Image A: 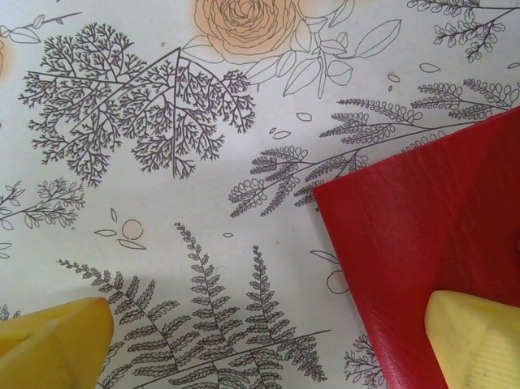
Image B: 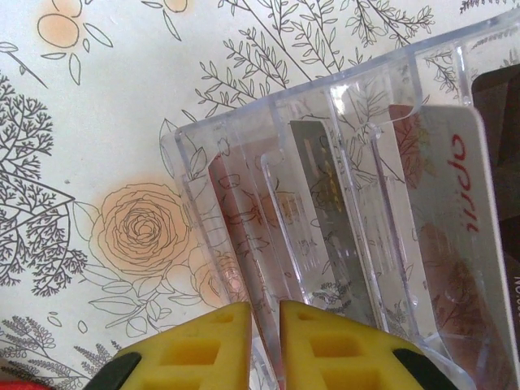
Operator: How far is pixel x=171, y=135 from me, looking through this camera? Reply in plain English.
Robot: Pixel x=171, y=135 sits about 12.5 cm away.
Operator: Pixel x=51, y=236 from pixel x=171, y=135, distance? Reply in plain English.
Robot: About 5.9 cm.
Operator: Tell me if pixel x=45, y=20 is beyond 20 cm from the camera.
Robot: No
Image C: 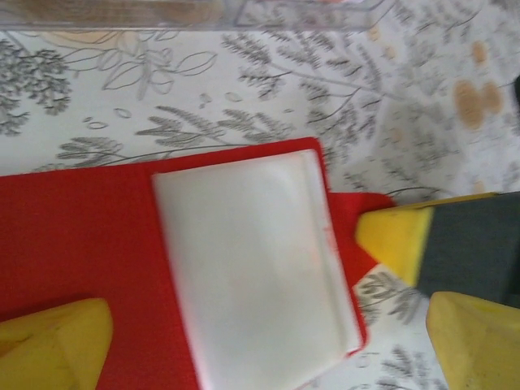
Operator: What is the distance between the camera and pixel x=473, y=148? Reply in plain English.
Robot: Looks like 23.7 cm.
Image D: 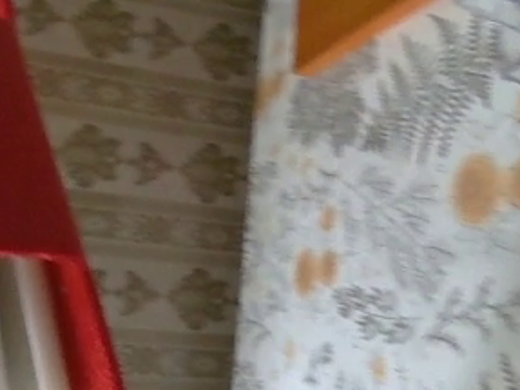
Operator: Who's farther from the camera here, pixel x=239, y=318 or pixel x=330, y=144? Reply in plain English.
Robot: Pixel x=239, y=318 sits farther back.
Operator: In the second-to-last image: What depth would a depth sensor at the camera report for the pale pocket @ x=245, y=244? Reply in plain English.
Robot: I'd say 13.0 cm.
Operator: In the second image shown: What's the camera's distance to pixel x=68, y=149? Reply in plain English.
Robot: Approximately 11.6 cm.
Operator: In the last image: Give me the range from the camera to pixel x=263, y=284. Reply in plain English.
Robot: That's 66.5 cm.
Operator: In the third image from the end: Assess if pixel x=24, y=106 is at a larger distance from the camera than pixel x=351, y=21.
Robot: No
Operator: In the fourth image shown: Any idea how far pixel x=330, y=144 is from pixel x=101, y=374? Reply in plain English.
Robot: Around 46.8 cm.
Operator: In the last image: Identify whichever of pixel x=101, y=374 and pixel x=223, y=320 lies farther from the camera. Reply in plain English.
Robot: Pixel x=223, y=320.
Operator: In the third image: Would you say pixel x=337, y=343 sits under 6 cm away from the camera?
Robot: No
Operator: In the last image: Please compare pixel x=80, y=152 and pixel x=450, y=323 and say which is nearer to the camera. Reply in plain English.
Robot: Pixel x=450, y=323, I think.
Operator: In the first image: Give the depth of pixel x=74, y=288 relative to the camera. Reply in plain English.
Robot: 10.9 cm or so.
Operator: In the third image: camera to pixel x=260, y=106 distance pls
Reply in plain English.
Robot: Its depth is about 14.8 cm.
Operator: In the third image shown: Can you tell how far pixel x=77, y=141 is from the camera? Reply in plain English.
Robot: That's 10.9 cm.
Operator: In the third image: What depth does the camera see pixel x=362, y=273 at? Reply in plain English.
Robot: 16.5 cm or so.
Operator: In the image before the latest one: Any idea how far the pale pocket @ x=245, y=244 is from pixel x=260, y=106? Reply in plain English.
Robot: Straight line: 6.5 cm.
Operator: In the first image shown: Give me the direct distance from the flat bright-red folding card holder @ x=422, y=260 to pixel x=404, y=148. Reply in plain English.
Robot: The distance is about 3.9 cm.
